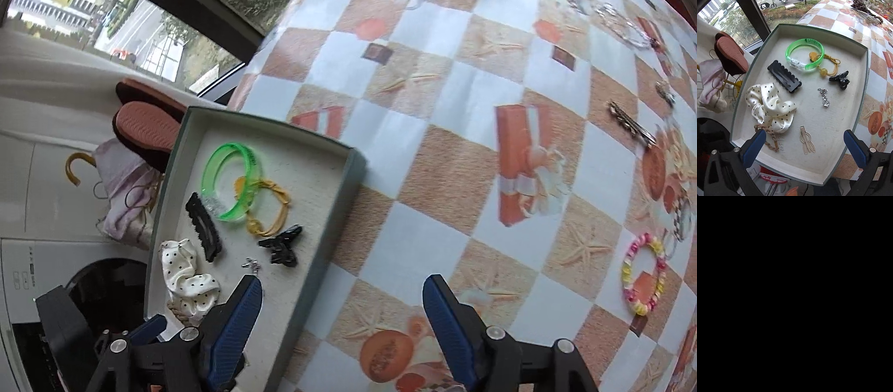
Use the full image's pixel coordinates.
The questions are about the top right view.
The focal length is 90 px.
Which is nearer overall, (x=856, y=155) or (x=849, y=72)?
(x=856, y=155)

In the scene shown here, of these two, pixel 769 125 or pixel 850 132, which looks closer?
pixel 850 132

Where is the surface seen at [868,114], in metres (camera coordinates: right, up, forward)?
(0.151, -0.033, 0.146)

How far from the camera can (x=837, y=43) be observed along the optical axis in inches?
6.55

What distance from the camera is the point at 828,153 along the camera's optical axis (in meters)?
0.145

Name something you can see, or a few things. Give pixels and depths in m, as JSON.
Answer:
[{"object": "beige hair clip", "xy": [807, 141], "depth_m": 0.155}, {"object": "tray", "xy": [862, 96], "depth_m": 0.122}]

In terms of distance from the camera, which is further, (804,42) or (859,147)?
(804,42)

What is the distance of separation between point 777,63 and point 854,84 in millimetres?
161

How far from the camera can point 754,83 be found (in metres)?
0.189

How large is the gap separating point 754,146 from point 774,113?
2.31 inches

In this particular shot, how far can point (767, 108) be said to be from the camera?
4.89 inches

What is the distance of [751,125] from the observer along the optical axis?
179 millimetres

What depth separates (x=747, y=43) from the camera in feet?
4.208

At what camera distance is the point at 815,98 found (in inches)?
6.41

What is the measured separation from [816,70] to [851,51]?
101 millimetres

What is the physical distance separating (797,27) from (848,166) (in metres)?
0.328

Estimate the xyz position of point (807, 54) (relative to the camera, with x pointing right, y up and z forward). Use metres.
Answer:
(0.024, 0.090, 0.178)

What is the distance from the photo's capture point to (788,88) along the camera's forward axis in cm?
16.2
